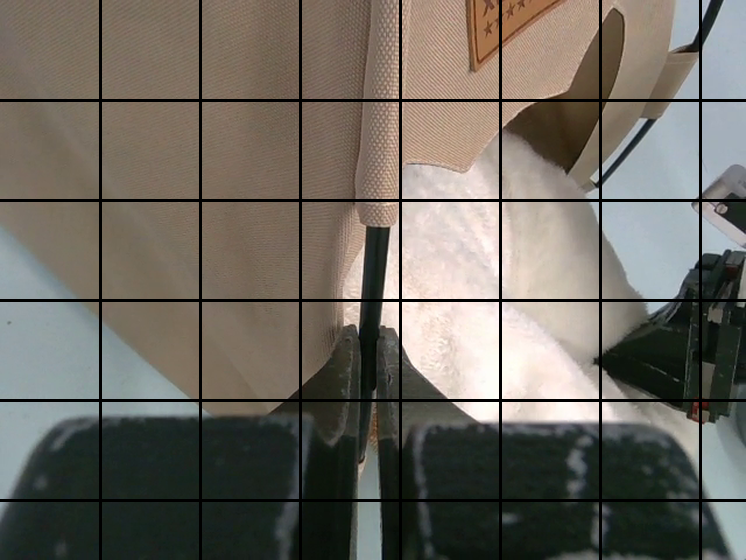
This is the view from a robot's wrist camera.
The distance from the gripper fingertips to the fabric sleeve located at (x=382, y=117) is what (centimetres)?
7.2 centimeters.

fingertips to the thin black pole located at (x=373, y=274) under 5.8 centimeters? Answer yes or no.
Yes.

